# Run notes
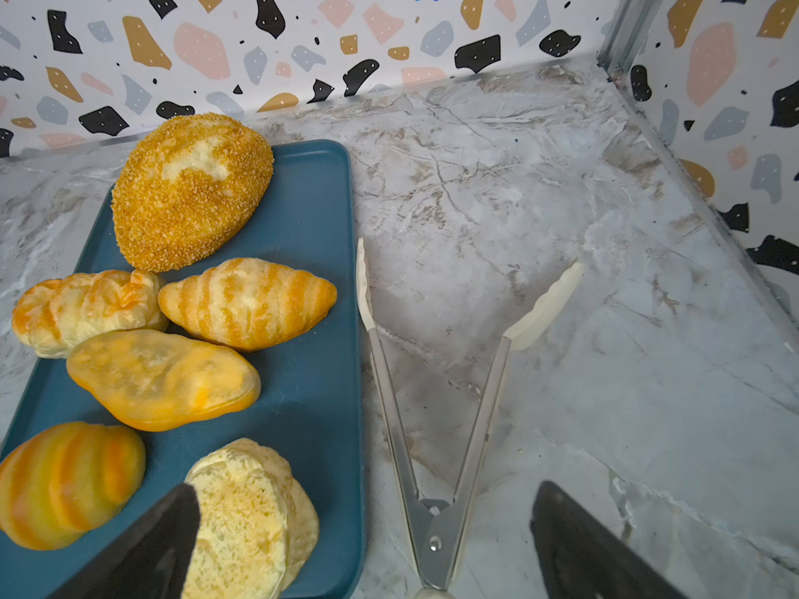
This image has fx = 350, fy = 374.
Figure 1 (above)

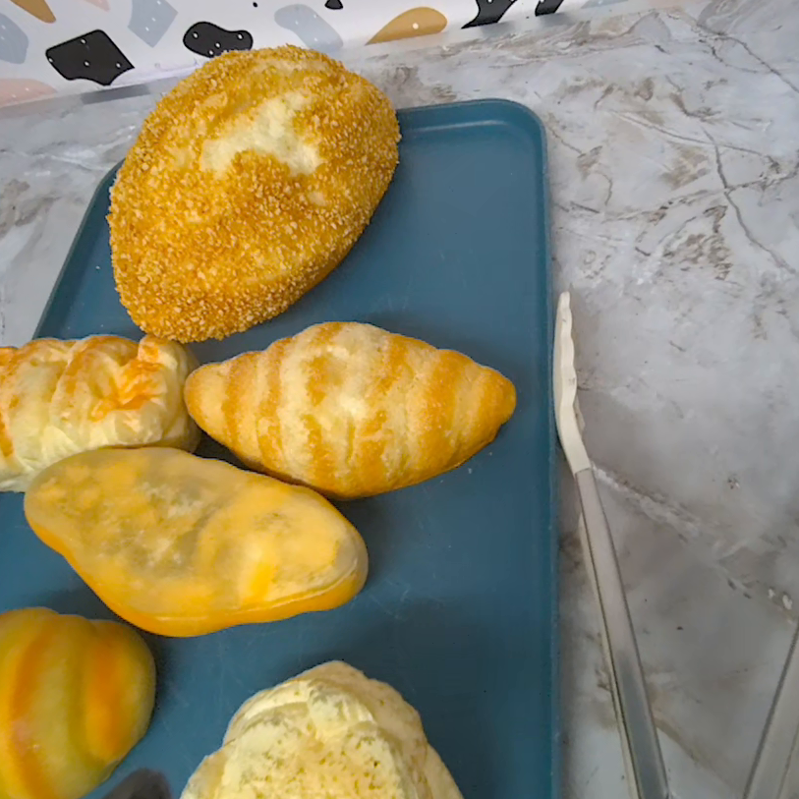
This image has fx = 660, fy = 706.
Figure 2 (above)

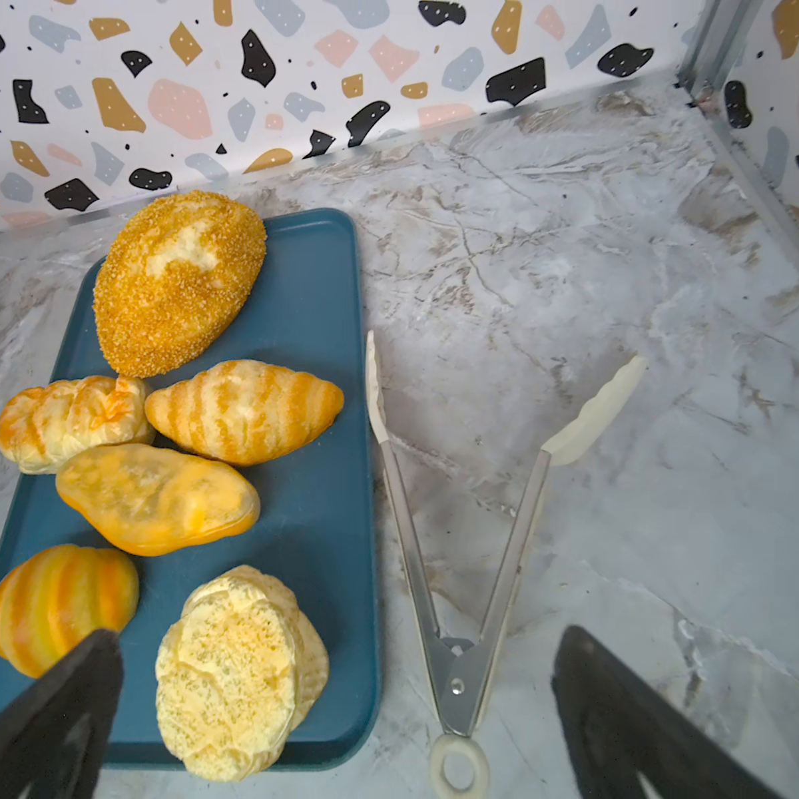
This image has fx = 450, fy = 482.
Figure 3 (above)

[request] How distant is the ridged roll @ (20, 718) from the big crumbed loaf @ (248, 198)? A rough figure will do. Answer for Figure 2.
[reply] 197 mm.
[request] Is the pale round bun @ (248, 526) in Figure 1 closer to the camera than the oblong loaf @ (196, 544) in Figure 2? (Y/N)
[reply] Y.
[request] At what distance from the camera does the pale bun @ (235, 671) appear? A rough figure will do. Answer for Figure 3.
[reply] 211 mm.
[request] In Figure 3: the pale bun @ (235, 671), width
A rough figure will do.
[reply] 79 mm.
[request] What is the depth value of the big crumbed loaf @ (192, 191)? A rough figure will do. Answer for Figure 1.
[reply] 272 mm.
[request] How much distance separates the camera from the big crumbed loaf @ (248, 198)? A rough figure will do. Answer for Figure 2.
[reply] 278 mm.
